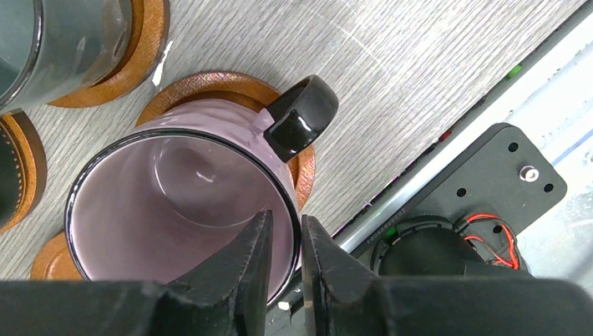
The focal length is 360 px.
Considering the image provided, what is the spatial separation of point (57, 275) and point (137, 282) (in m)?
0.256

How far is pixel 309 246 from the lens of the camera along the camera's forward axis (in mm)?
108

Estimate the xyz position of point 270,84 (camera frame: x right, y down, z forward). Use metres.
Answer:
(-0.015, -0.049, 0.212)

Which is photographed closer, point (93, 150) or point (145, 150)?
point (145, 150)

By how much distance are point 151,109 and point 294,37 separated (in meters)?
0.090

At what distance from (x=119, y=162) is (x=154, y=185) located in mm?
37

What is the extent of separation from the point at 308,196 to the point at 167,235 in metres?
0.088

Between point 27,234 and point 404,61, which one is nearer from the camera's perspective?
point 404,61

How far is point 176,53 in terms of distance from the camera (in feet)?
0.668

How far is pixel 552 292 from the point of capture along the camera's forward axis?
34mm

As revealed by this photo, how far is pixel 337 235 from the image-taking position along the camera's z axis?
25.0 centimetres

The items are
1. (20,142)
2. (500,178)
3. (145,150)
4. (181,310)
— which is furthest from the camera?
(500,178)

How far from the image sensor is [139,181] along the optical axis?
0.177m

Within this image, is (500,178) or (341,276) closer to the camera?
(341,276)

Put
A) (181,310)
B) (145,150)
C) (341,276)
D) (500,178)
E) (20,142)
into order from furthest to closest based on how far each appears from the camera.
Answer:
(500,178) → (20,142) → (145,150) → (341,276) → (181,310)

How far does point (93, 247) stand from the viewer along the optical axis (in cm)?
14.4

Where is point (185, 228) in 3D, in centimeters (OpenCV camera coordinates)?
(-6.1, 3.3, 19.5)

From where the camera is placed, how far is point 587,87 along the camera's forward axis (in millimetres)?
221

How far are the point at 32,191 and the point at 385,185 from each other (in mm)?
220

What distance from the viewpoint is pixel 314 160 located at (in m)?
0.221

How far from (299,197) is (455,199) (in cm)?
10.1

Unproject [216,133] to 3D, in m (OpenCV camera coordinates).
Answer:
(-0.030, -0.013, 0.136)

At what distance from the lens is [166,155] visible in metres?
0.193
